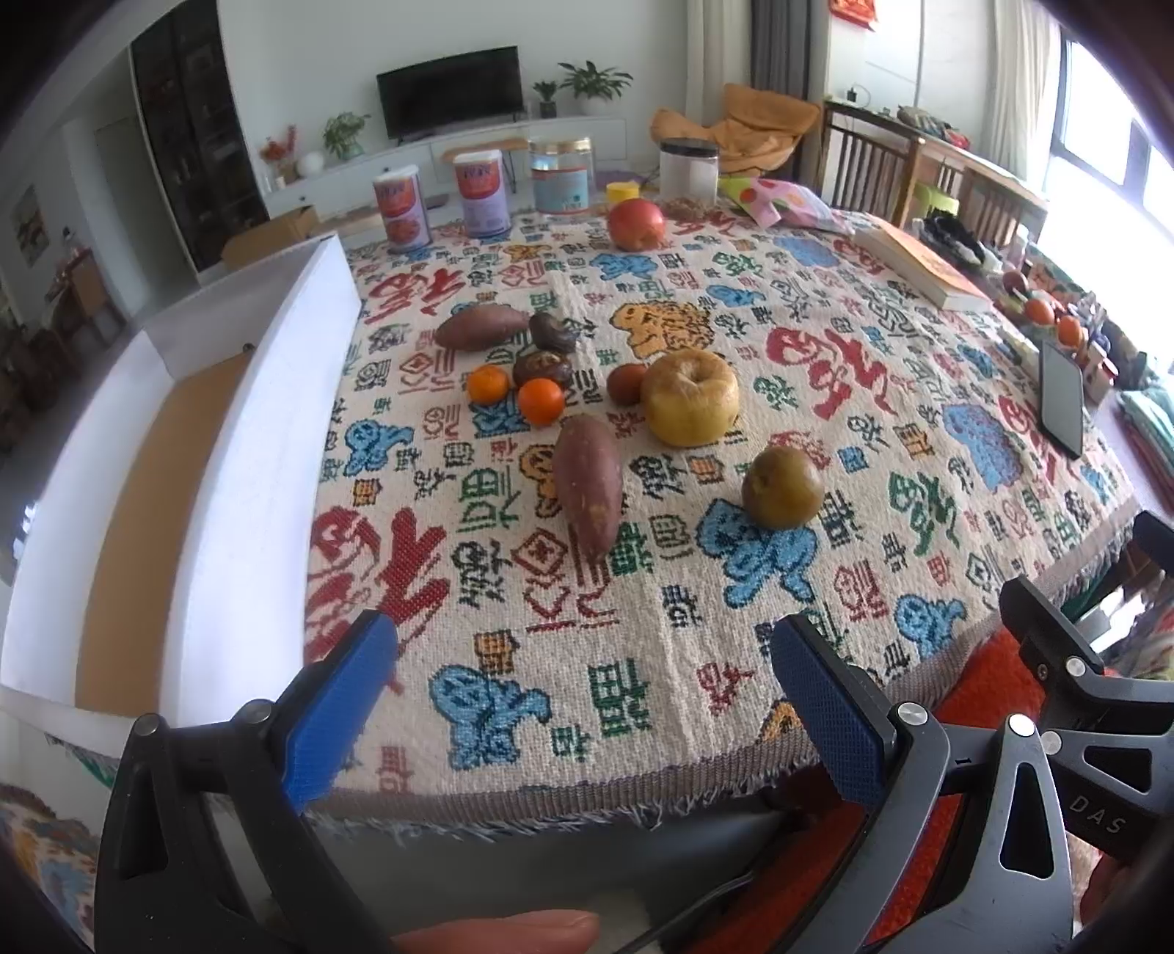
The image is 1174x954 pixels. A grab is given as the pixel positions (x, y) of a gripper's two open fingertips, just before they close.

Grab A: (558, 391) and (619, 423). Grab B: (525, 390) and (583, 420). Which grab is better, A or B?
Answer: B

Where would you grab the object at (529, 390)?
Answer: [[495, 414], [592, 408]]

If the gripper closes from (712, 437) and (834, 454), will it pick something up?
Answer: No

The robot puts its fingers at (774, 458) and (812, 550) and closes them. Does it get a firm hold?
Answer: Yes

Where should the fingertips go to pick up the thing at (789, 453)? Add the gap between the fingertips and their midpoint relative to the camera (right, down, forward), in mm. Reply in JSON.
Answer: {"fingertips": [[727, 475], [828, 528]], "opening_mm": 70, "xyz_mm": [116, 9, 250]}

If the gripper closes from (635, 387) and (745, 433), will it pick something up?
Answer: Yes

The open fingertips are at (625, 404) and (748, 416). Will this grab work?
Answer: Yes

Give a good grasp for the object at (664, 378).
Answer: [[624, 398], [751, 421]]

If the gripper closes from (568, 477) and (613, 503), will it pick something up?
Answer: No

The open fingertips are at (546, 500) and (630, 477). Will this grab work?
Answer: Yes

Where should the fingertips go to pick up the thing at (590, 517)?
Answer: [[539, 503], [640, 489]]

